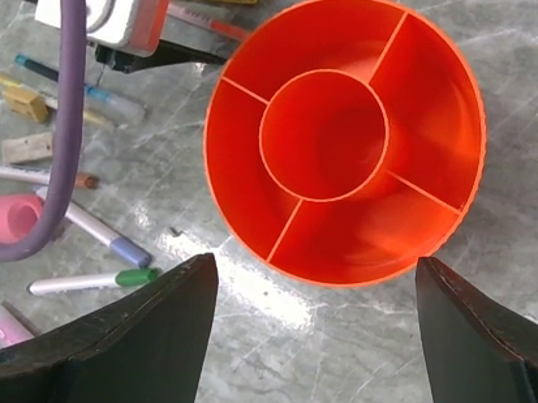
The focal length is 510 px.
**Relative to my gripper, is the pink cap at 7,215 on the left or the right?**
left

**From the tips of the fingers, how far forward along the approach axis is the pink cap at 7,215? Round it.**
about 16cm

